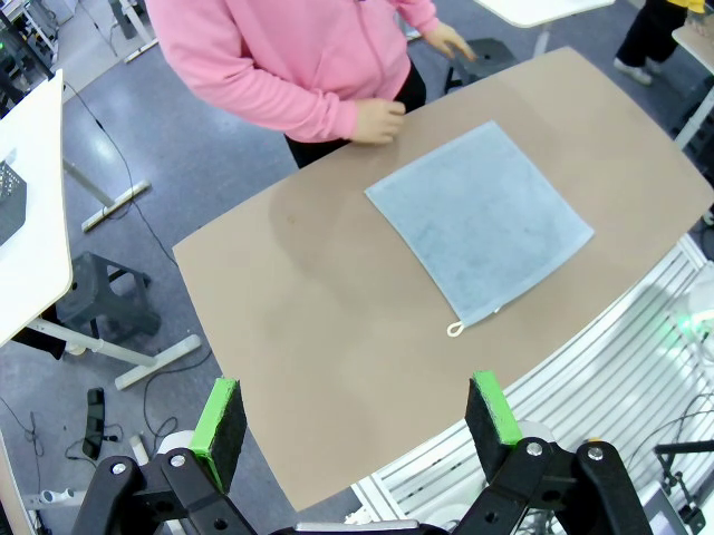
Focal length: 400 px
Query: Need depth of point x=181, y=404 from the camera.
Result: approximately 63.1 in
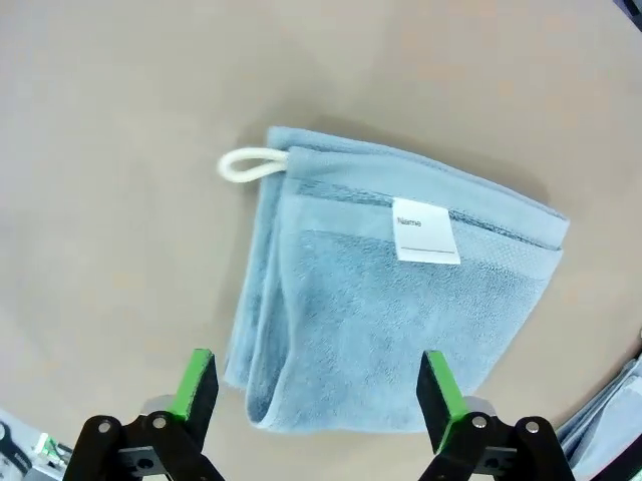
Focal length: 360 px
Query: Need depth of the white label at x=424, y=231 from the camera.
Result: approximately 6.8 in
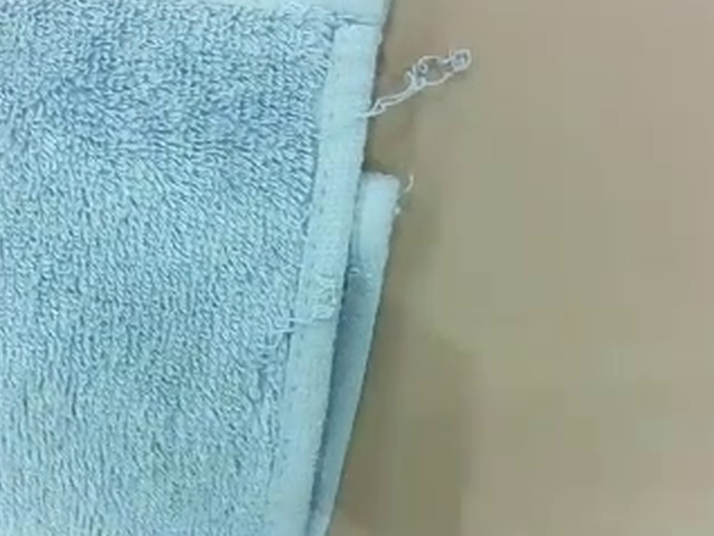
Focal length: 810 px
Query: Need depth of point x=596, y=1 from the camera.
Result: approximately 5.5 in
